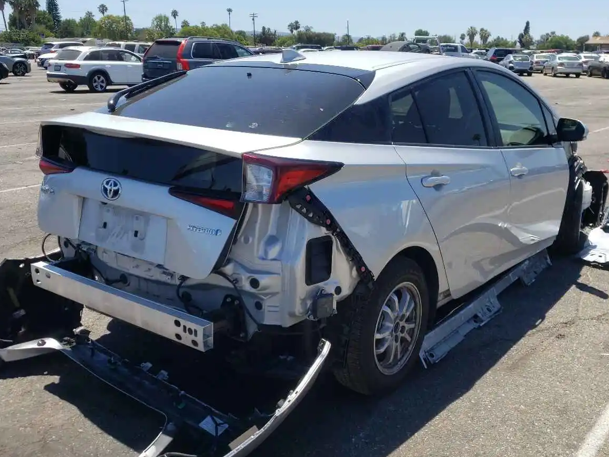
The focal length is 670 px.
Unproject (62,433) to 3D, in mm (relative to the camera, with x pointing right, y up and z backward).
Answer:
(-1215, -1029, -3400)

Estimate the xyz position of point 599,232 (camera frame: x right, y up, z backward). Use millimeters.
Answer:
(3004, -46, -6752)

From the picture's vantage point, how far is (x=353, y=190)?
3.23 metres

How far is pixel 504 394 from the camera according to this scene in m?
3.84

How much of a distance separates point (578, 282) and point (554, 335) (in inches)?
50.5

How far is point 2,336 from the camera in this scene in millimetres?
4011

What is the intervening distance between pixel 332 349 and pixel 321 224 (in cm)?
75

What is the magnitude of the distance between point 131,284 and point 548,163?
3.25 m

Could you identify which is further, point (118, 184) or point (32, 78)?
point (32, 78)

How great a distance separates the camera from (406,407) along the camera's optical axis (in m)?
3.69

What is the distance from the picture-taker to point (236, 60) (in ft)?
14.9

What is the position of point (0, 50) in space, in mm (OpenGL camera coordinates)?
(-20236, 11820, -45384)

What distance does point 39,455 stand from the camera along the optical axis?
3.23 m

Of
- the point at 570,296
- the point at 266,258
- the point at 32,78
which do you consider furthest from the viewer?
the point at 32,78

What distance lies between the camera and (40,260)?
396cm

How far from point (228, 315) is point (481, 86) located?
2510 millimetres

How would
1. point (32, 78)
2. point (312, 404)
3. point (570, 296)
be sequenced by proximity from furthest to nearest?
point (32, 78) > point (570, 296) > point (312, 404)

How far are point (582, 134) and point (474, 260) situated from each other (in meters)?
1.78

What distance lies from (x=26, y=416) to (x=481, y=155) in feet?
9.96

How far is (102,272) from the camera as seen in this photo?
3.72 m

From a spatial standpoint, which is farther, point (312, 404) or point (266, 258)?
point (312, 404)

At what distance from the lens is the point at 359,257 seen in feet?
10.5

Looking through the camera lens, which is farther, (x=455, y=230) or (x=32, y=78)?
(x=32, y=78)
